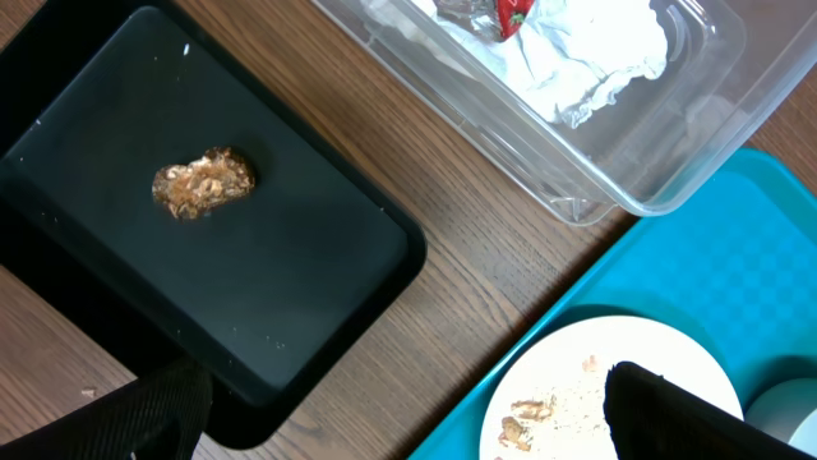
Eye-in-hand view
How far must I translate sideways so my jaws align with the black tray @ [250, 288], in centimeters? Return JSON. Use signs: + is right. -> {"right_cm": -11.2}
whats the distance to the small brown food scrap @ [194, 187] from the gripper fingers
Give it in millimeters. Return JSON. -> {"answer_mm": 228}
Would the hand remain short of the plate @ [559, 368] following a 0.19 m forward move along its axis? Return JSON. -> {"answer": false}
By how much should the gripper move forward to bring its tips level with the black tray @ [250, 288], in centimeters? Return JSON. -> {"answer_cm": 17.5}
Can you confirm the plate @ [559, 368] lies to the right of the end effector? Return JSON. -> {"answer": true}
